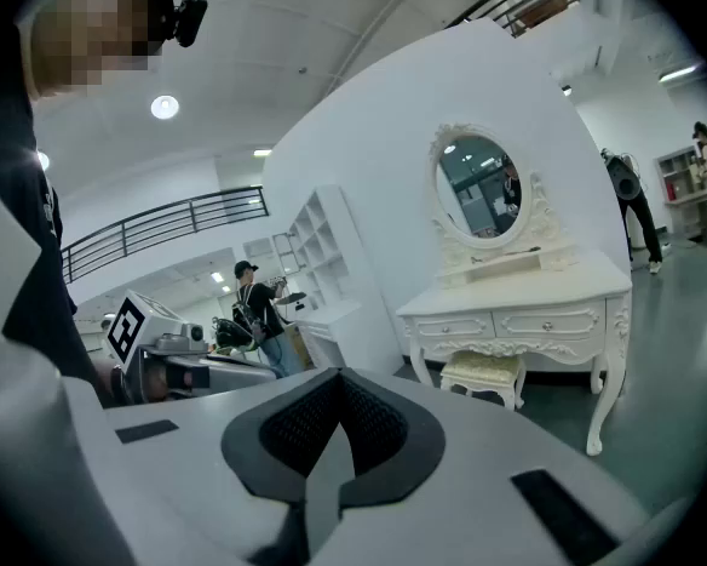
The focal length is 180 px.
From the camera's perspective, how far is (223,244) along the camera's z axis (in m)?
3.053

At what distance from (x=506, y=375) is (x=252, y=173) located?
16.821 feet

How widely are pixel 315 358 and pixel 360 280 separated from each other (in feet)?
4.241

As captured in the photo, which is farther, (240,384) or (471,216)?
(471,216)

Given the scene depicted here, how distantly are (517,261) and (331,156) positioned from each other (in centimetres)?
169.5

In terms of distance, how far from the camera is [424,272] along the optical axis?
47.82 inches

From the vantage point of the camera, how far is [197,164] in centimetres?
292.7

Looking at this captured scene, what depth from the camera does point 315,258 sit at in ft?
6.704

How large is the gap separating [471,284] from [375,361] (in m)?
1.060

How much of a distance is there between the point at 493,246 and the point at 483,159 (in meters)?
0.447

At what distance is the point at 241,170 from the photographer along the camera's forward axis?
11.256 feet

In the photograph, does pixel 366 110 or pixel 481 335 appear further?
pixel 366 110

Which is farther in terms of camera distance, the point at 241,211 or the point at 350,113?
the point at 241,211

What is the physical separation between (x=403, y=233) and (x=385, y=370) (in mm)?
1204

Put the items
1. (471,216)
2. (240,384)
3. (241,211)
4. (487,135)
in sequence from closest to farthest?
(240,384), (487,135), (471,216), (241,211)

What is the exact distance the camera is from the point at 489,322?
0.606 metres

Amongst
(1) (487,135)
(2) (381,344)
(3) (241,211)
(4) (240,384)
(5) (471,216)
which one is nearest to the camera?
(4) (240,384)

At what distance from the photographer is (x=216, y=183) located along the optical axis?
3.139m

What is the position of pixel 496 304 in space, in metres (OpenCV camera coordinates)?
(0.516, 0.082, 0.565)

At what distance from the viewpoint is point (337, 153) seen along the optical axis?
1.447 metres

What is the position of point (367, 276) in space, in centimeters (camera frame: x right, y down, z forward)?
(12.1, -5.2, 158.1)

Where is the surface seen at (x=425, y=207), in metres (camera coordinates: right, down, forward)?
(0.442, -0.455, 1.028)

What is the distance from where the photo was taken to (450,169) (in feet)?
2.765
